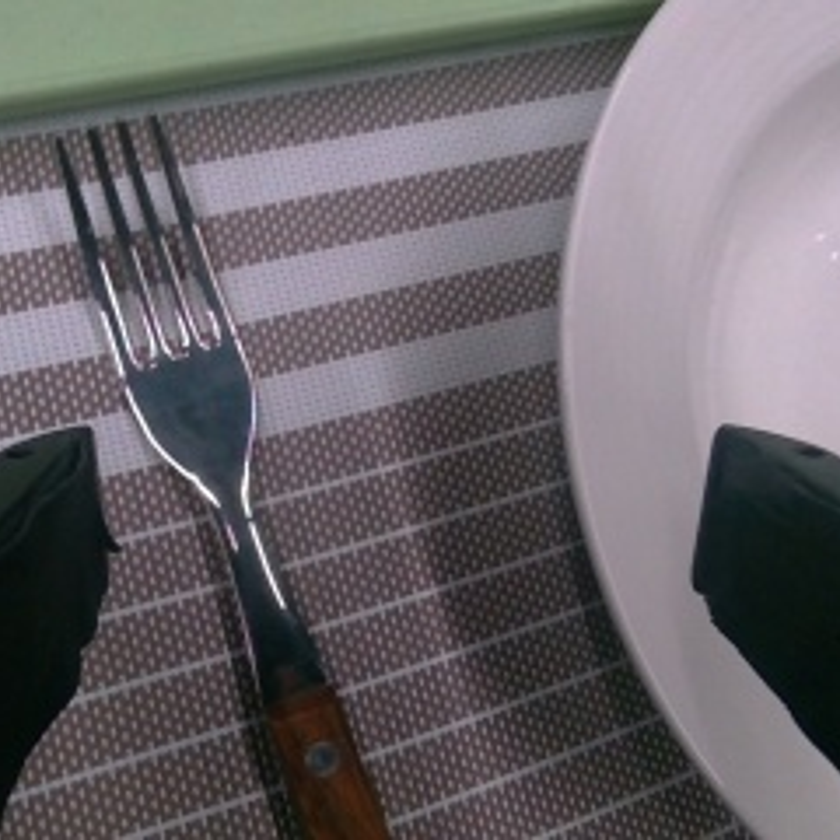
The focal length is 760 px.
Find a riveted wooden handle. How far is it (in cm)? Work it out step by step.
Pixel: (330, 785)
Opposite edges: (287, 786), (359, 759)
Apparent size = √((359 - 287)² + (786 - 759)²) = 77 px
True size ≈ 1.3 cm
Distance from the camera = focal length · true size / apparent size = 760 · 1.3 / 77 = 12.8 cm
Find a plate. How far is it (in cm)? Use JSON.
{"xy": [820, 295], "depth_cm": 16.9}
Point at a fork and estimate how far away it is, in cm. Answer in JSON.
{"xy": [169, 323], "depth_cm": 14.5}
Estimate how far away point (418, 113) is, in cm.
16.4
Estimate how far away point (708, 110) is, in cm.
13.8
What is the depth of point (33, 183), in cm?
14.5
